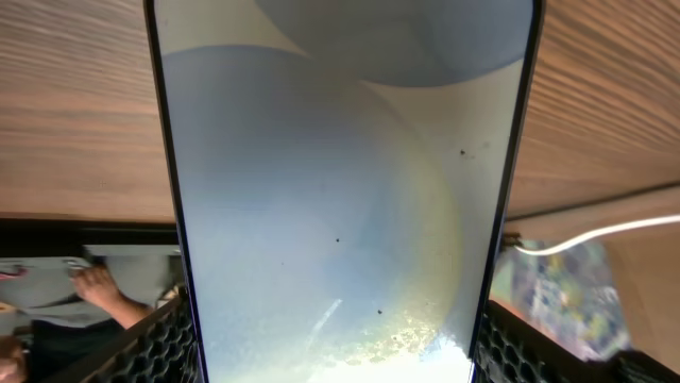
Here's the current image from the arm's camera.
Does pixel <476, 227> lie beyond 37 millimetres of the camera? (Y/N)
Y.

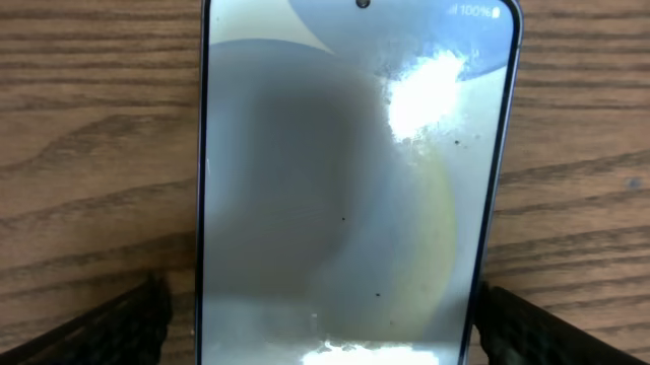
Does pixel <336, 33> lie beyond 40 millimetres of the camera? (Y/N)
Y.

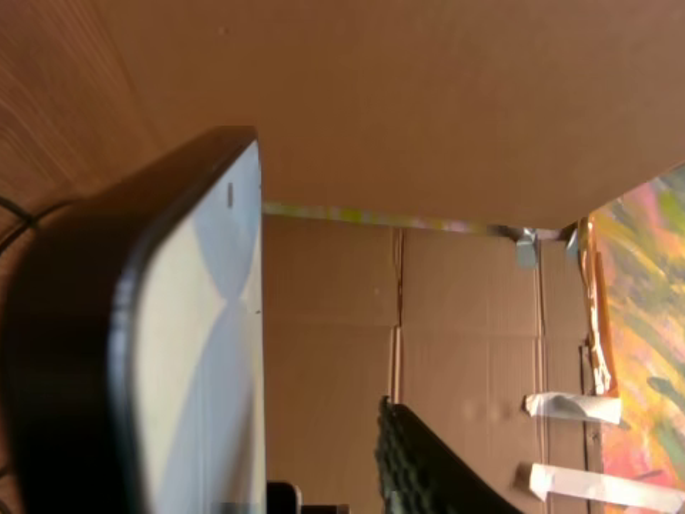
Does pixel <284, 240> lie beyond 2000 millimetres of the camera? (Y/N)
N.

